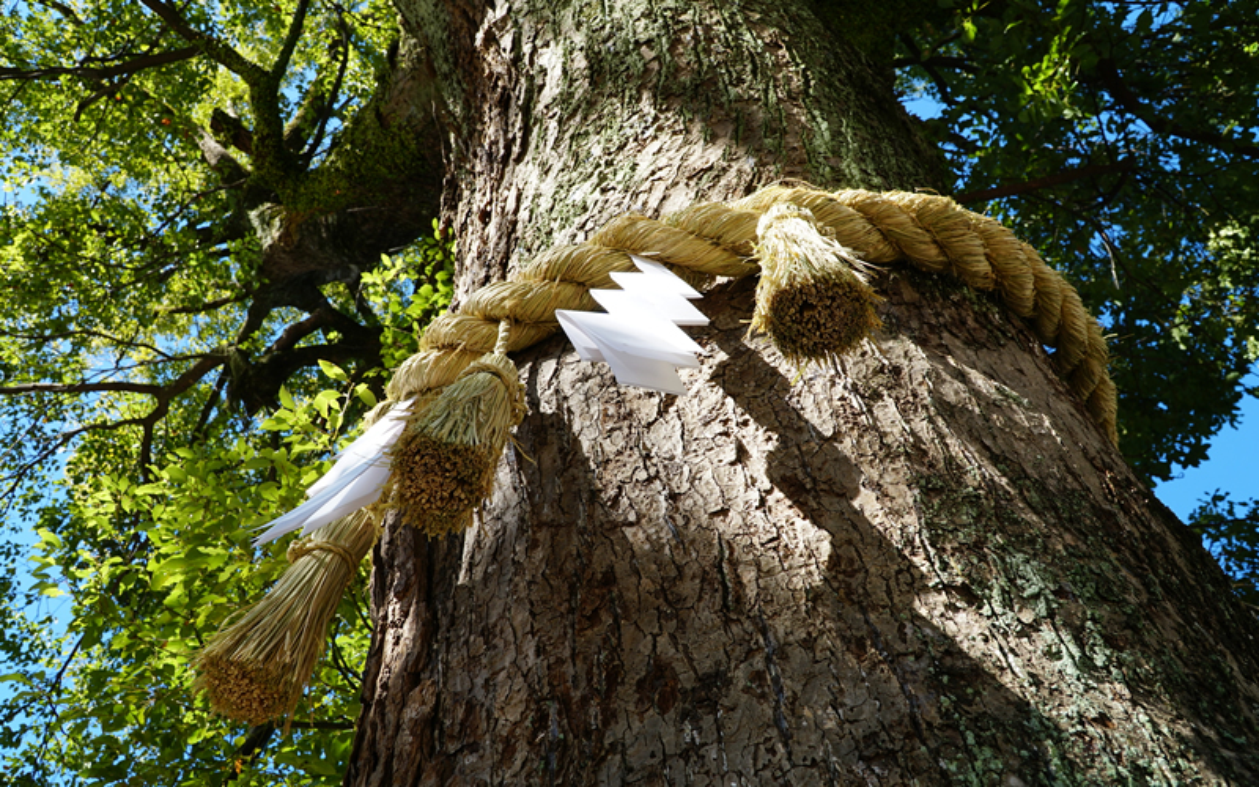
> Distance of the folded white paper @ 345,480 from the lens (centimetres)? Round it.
160
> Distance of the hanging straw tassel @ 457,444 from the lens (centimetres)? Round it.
156
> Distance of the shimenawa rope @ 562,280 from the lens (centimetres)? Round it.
194
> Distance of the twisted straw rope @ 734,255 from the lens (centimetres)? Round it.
191
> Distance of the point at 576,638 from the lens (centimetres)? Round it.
150
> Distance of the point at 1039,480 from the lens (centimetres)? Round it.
162
